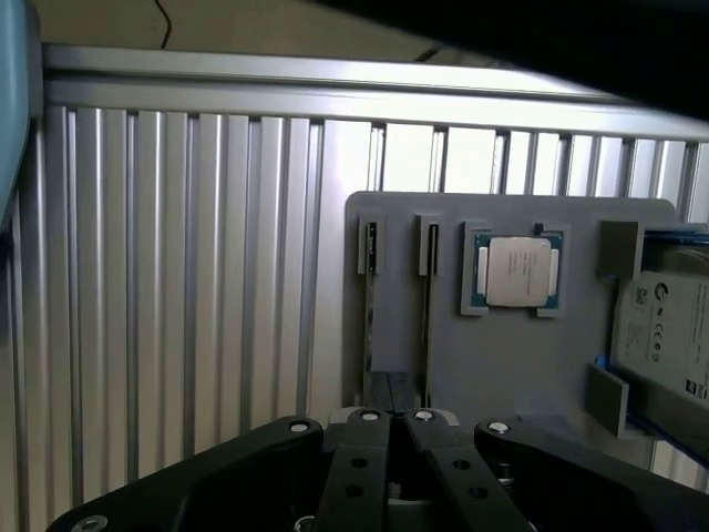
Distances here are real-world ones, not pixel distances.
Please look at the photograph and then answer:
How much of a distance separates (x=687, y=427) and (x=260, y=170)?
27.6cm

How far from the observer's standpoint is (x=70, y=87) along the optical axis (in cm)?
28.1

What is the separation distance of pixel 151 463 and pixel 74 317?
11.5cm

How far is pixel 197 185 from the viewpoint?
287 mm

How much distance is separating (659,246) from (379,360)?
6.82 inches

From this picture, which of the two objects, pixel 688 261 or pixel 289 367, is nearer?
pixel 688 261

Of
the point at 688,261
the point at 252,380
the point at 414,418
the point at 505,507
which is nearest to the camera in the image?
the point at 505,507

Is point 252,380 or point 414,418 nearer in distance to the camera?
point 414,418

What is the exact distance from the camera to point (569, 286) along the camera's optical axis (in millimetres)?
278

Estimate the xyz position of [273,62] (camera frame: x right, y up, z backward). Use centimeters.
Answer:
(-5.1, 13.2, -27.5)

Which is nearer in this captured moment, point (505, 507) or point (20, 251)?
point (505, 507)

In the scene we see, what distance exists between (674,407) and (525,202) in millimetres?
137

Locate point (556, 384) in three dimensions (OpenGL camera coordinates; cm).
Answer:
(13.3, -7.4, -28.5)

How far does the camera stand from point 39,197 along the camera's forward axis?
288mm

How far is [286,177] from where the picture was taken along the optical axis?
0.284 m

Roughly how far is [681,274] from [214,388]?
0.931 feet

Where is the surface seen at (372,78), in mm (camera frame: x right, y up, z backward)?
(12, 122, -274)

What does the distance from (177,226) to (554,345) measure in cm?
25.9

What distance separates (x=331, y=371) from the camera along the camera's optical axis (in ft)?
0.961

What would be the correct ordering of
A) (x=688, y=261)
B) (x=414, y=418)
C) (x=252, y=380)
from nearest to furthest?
1. (x=414, y=418)
2. (x=688, y=261)
3. (x=252, y=380)

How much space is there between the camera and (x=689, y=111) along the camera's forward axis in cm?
27.6

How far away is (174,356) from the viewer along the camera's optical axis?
0.295m

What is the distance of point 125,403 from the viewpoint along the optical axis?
29.9 centimetres
